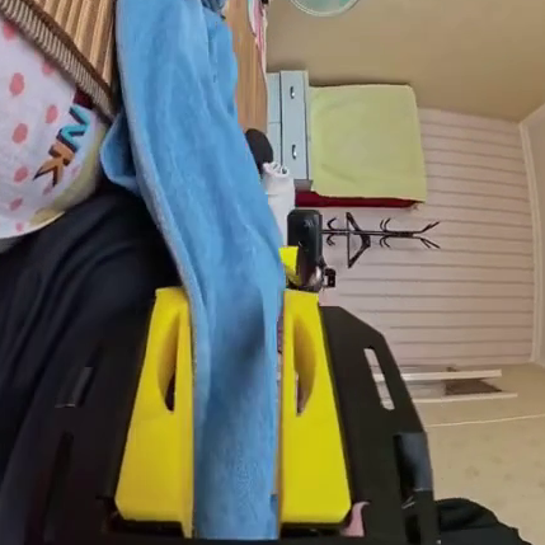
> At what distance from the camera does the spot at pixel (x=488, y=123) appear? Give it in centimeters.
Roughly 340.8 cm.
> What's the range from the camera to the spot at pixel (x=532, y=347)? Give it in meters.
The camera is 3.361 m from the spot at pixel (x=532, y=347).
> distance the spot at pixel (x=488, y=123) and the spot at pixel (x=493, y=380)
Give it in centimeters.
Looks like 269.4 cm.
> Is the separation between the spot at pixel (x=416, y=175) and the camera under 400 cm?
yes
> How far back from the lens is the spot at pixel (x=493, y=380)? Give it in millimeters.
I'd estimate 2691 mm.
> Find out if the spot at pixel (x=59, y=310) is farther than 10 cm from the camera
yes
